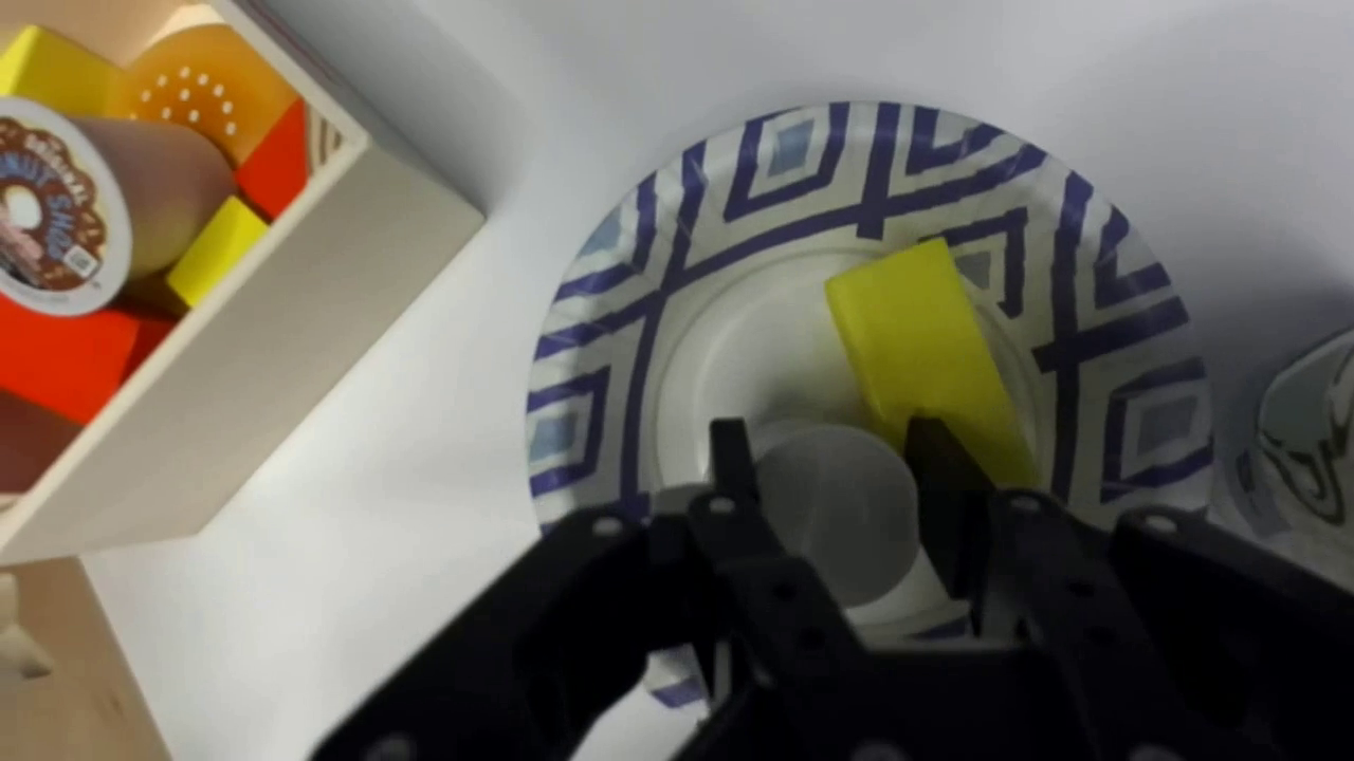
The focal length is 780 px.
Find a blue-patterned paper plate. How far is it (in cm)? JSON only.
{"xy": [810, 191], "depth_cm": 18.3}
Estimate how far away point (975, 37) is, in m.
0.209
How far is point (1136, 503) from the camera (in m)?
0.170
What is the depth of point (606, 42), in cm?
22.4
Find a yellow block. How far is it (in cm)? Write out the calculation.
Position in the image: (904, 318)
Edges: (870, 407), (991, 357)
Span in pixels = sqrt((991 - 870)^2 + (407 - 357)^2) = 131 px
Real span ≈ 2.8 cm
Distance from the camera = focal length * real span / span in pixels = 780 * 2.8 / 131 = 16.7 cm
